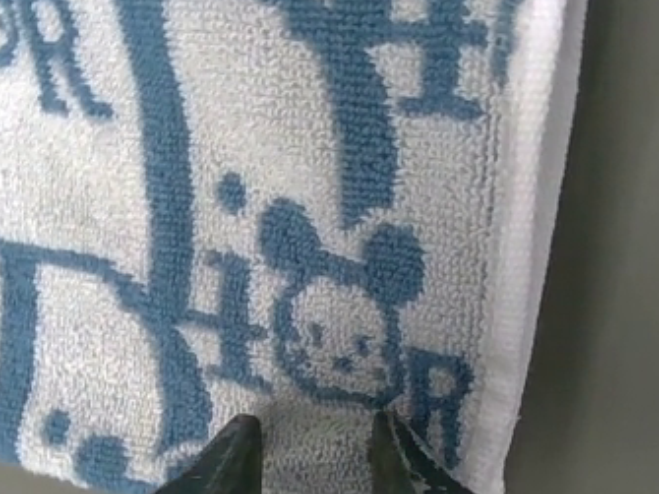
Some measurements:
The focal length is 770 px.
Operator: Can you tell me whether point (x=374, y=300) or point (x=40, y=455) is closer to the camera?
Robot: point (x=374, y=300)
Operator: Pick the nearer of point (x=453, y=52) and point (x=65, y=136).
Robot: point (x=453, y=52)
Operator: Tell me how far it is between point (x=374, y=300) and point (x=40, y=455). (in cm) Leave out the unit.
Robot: 8.4
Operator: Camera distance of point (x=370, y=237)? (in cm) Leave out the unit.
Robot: 13.4
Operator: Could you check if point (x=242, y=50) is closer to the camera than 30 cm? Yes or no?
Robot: Yes.
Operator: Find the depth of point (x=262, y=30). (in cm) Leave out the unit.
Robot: 13.6
